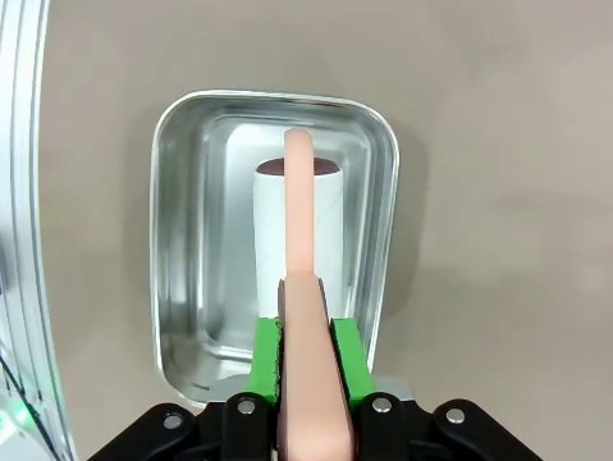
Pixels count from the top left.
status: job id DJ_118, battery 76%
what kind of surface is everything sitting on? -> a plain beige-grey surface
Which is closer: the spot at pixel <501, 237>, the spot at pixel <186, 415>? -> spot at pixel <186, 415>
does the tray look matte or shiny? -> it's shiny, with bright reflections on its metal sides.
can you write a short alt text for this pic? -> a robot gripper holds a long peach-coloured object over a shiny metal tray with a white cylinder in it.
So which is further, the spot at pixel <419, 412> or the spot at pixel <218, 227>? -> spot at pixel <218, 227>
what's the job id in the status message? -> the job id is DJ_118.
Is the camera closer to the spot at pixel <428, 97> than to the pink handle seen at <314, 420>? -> no
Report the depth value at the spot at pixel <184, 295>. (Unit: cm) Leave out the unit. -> 29.3
